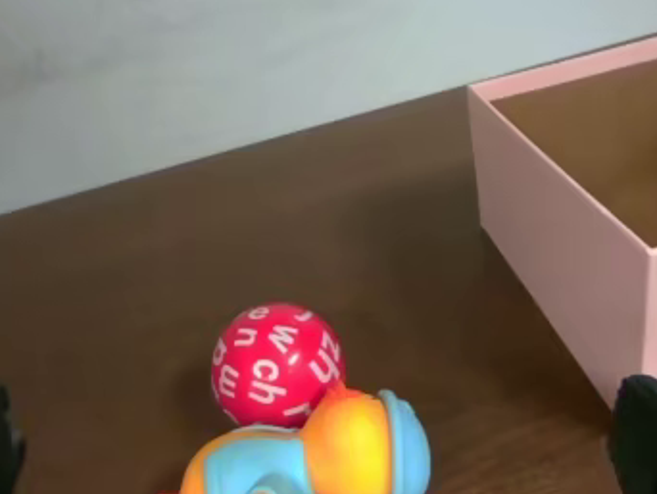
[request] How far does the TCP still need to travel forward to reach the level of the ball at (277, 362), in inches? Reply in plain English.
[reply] 6.0 inches ahead.
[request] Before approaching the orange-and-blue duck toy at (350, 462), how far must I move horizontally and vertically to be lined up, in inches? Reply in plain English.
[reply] Slide 0.5 inches right and 5.2 inches down.
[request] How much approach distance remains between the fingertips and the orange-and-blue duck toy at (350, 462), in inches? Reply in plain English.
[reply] Roughly 4.0 inches ahead of the tips.
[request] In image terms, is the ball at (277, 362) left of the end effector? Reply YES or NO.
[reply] YES
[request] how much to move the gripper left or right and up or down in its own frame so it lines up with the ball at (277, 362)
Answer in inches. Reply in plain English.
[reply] You'd move 0.8 inches left and 4.9 inches down.
